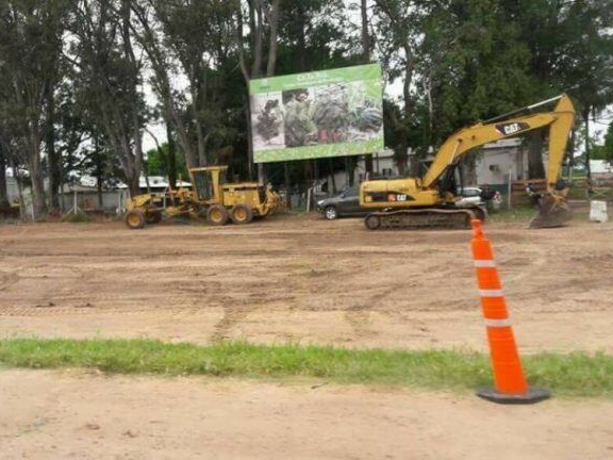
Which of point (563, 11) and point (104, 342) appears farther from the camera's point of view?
point (563, 11)

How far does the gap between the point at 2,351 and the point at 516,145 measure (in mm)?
48498

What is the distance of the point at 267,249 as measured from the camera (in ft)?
67.8

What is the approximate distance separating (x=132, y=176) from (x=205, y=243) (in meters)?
17.9

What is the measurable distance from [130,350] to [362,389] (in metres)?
2.67

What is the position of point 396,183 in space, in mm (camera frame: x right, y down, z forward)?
(3303, -1707, 25777)

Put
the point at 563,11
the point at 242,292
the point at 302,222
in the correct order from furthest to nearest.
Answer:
the point at 563,11, the point at 302,222, the point at 242,292

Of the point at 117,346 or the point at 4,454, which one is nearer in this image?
the point at 4,454

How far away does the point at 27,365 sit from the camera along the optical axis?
6564 mm

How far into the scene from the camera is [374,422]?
486 centimetres

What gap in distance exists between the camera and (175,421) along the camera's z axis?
16.2 ft

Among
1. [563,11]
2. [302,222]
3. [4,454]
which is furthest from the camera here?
[563,11]

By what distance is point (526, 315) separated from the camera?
1136cm

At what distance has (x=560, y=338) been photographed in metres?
9.47

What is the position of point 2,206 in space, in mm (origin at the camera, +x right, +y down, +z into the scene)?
(-20103, -1586, 44801)

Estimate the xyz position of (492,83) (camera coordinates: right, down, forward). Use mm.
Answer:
(8763, -6925, 33336)

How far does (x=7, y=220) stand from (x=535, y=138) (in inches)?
1194

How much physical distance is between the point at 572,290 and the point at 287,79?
78.1 ft

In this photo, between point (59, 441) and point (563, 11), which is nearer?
point (59, 441)

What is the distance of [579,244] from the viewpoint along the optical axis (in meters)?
19.2

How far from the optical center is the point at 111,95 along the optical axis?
37450 millimetres

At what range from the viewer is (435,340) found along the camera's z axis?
378 inches

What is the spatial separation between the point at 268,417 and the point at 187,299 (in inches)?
356
